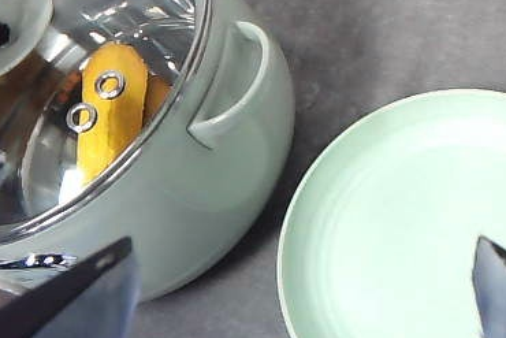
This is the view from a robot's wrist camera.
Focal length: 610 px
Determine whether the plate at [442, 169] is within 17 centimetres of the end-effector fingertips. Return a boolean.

False

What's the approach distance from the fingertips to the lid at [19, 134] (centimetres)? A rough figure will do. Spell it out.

Thirty-three centimetres.

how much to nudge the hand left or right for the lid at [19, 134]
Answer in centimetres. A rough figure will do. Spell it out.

Left: twenty-two centimetres.

